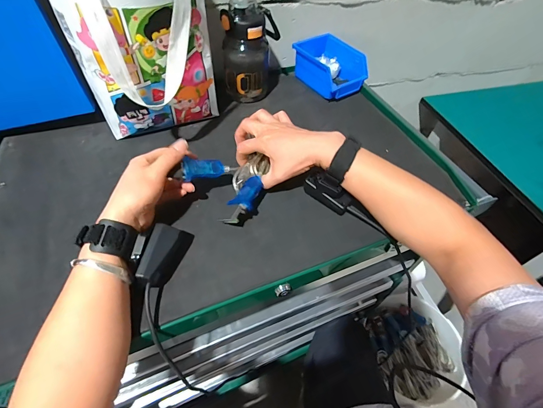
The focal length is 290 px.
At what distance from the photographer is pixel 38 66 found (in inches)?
23.20

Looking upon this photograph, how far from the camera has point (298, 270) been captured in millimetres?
393

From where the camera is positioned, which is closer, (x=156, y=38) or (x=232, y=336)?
(x=156, y=38)

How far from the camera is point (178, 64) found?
40.5cm

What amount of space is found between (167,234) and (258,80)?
0.38 metres

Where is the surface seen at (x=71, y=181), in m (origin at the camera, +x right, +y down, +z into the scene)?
(-0.302, -0.034, 0.446)

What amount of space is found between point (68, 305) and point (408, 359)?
0.92 m

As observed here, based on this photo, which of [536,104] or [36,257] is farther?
[536,104]

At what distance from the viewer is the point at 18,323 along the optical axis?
1.067ft

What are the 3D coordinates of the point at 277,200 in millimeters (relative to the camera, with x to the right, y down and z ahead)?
(9, -5, 445)

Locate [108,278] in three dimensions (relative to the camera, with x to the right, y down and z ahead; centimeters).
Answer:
(-16.4, 7.5, 29.7)

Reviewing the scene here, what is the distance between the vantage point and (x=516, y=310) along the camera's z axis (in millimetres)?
249

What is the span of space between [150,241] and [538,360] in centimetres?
36.6

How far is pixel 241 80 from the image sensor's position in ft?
1.86

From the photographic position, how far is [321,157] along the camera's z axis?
15.12 inches

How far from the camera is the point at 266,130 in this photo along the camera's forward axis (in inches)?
16.85

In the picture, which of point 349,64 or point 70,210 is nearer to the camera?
point 70,210

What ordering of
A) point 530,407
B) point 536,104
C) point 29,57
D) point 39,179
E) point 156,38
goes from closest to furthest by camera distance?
point 530,407 → point 156,38 → point 39,179 → point 29,57 → point 536,104

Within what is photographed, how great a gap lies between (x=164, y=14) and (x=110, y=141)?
23.8 cm

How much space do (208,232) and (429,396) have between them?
83.5 cm

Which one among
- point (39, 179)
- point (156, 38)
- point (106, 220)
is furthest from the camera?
point (39, 179)

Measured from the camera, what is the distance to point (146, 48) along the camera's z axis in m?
0.40

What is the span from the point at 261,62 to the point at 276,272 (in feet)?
1.31
